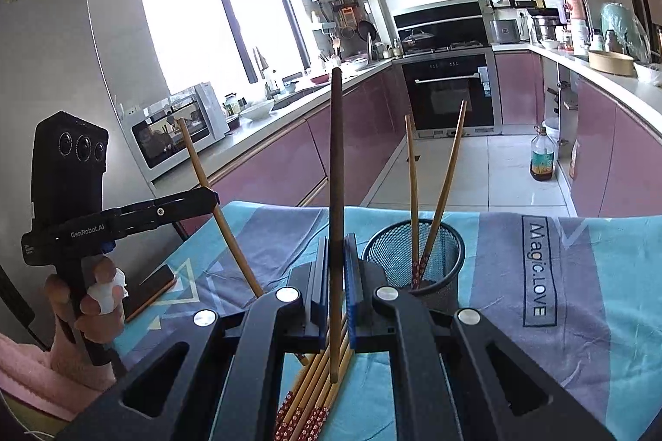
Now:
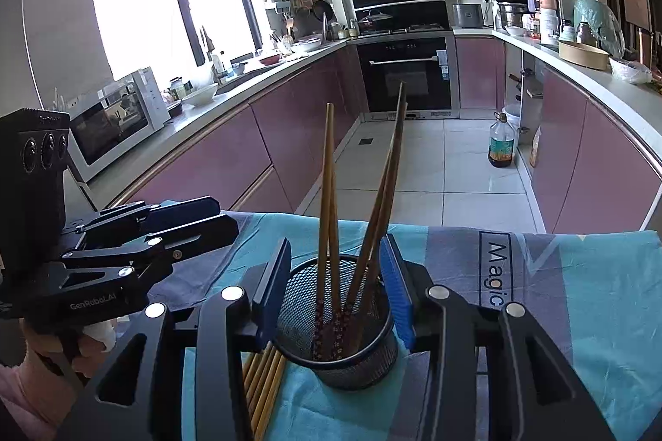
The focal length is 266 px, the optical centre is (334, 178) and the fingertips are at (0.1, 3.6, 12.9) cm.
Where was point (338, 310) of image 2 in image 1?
[418, 260]
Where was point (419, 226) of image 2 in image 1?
[472, 213]
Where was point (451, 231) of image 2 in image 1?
[499, 215]
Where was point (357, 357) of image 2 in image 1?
[439, 284]
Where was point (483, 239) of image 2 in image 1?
[525, 221]
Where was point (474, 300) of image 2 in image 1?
[520, 268]
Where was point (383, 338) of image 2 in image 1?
[456, 272]
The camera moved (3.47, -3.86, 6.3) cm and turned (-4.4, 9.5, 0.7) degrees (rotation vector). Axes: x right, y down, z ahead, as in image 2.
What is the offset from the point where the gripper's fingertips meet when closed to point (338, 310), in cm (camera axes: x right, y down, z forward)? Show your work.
In image 1: (418, 260)
Lens distortion: too large to triangulate
Depth by eye ~ 17.9 cm
Right of the camera ~ 0.4 cm
Down from the camera ~ 9.7 cm
Offset = (right, down, depth) - fingertips = (0.4, 9.7, 17.9) - (0.1, 3.6, 12.9) = (0.3, 6.1, 5.0) cm
Would closing now pinch that exact spot? no
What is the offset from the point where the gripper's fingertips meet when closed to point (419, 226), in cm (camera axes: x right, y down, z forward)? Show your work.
In image 1: (472, 213)
Lens distortion: large, but it has little effect on this depth
With the camera's turn undone = (472, 213) rotated by (4.4, -9.5, -0.7) degrees = (420, 189)
Disparity in y = 189 - 226 = -37 px
Pixels from centre = 189 - 178 = 11 px
Depth = (focal length * move down - pixels from centre * move ahead) / disparity = (266 * (-3.86) - 11 * 6.3) / (-37) = (-1026.76 - 69.3) / (-37) = -1096.06 / (-37) = 29.6 cm
Right of the camera ~ 10.0 cm
Down from the camera ~ 5.6 cm
Offset = (right, down, depth) - fingertips = (10.0, 5.6, 29.6) - (0.1, 3.6, 12.9) = (9.9, 2.0, 16.7) cm
Would closing now pinch that exact spot? no
